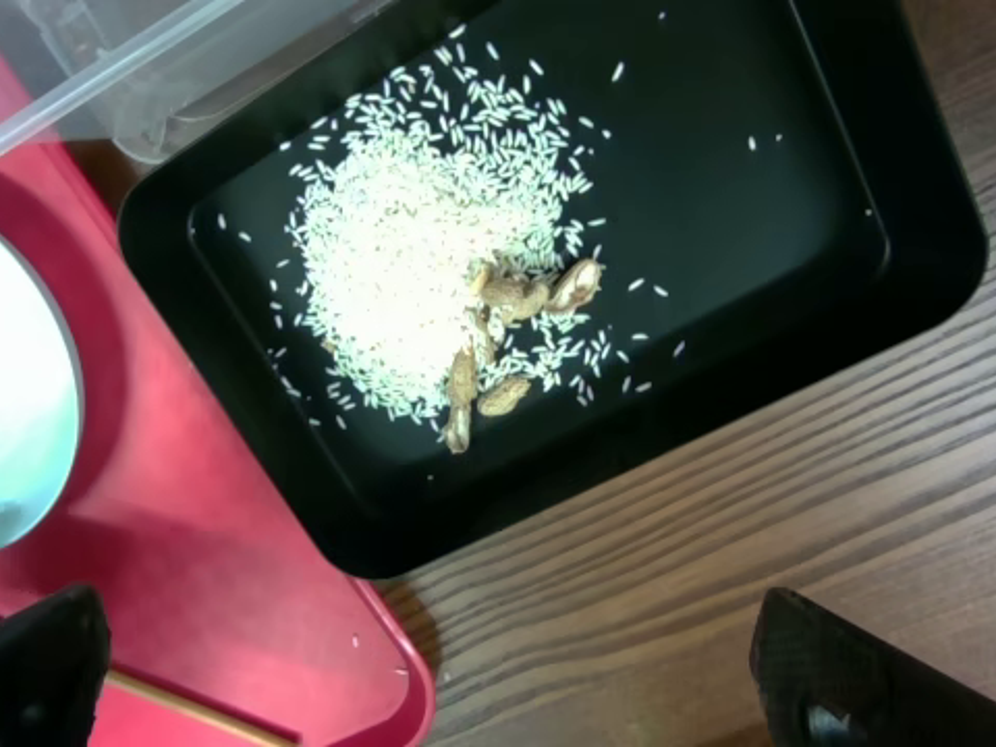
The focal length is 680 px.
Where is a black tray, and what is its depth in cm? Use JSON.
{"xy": [806, 237], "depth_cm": 26.5}
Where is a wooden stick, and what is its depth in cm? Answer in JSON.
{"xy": [133, 685], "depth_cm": 36.2}
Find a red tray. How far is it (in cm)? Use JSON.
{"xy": [254, 631], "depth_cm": 34.8}
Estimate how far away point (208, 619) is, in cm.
34.8
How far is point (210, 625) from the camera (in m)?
0.349
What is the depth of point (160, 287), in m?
0.266
